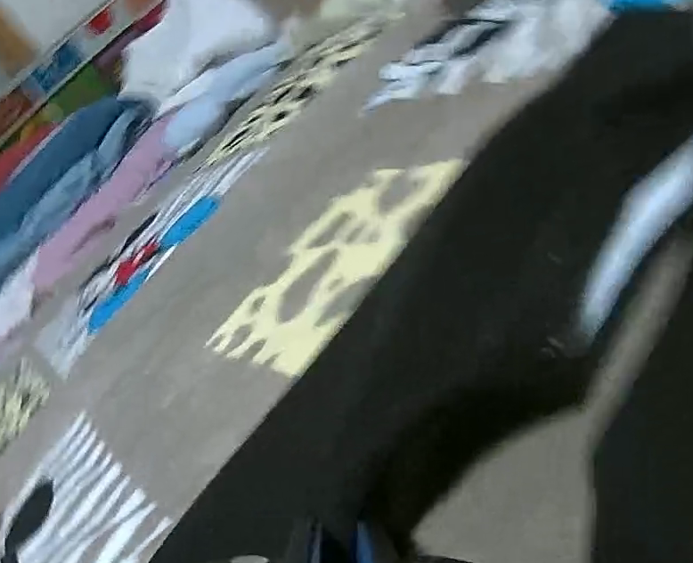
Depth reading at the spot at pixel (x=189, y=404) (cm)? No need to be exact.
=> 31 centimetres.
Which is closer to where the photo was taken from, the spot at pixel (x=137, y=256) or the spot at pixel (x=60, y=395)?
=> The spot at pixel (x=60, y=395).
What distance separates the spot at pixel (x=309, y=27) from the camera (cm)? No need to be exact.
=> 101 centimetres.
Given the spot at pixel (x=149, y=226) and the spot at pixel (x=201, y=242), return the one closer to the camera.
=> The spot at pixel (x=201, y=242).
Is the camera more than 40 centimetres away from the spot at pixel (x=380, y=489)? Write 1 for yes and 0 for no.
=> 0
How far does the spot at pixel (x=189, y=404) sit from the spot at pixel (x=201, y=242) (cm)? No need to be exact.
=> 24 centimetres.
